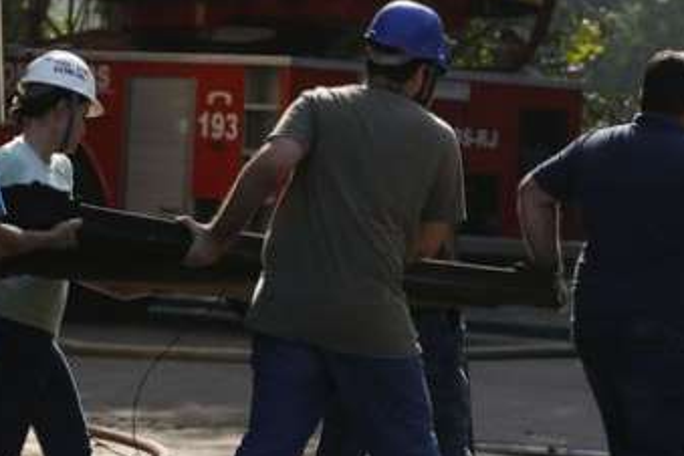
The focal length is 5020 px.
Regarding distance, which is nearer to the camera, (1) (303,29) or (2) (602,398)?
(2) (602,398)

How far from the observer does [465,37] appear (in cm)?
3657

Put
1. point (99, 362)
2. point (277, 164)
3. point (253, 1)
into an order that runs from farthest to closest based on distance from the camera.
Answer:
point (253, 1) → point (99, 362) → point (277, 164)

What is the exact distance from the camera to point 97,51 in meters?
34.0

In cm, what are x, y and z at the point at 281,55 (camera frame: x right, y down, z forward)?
(-40, -114, 3324)

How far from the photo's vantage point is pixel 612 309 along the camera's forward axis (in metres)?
14.5

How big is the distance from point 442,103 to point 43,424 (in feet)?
62.6

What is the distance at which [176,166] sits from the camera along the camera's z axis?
33.2 meters

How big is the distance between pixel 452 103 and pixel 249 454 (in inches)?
796

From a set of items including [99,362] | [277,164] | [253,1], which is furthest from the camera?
[253,1]

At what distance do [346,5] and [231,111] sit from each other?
142 centimetres

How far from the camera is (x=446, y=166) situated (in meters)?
13.9

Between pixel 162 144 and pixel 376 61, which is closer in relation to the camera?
pixel 376 61

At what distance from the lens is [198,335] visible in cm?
3189

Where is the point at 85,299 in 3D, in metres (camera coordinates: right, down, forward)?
(-1.73, 0.48, 33.94)

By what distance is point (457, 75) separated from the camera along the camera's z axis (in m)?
34.2

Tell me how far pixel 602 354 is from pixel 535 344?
17.6 metres

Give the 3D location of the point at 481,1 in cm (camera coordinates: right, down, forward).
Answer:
(100, -163, 3600)

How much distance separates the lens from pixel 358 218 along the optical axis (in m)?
13.6

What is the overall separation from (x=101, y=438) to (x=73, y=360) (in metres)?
7.55

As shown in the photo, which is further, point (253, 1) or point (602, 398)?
point (253, 1)

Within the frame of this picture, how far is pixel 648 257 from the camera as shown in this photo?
1446 centimetres

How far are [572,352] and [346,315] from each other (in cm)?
1714
